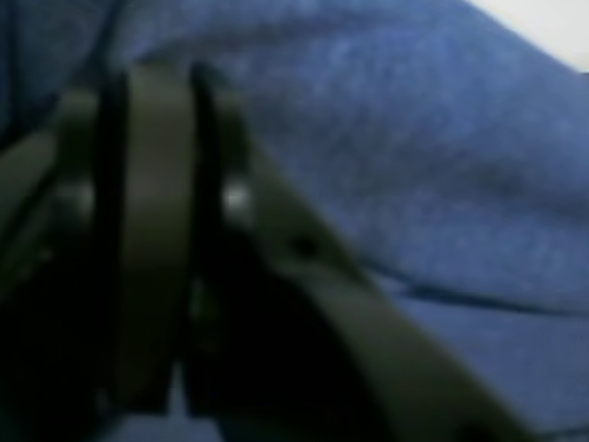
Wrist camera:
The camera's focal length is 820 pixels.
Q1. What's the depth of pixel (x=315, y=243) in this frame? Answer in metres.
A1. In this image, the depth of pixel (x=315, y=243) is roughly 0.091 m.

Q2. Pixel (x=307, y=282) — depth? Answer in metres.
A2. The distance between the lens and pixel (x=307, y=282) is 0.084 m.

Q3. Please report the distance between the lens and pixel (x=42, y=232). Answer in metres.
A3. From where the picture was taken, pixel (x=42, y=232) is about 0.090 m away.

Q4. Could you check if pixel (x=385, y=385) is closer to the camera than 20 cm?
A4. yes

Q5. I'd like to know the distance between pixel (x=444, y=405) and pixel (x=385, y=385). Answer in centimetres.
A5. A straight line from pixel (x=444, y=405) to pixel (x=385, y=385) would be 0.5 cm long.

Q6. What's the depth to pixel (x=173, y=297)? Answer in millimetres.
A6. From the viewpoint of this photo, pixel (x=173, y=297) is 97 mm away.

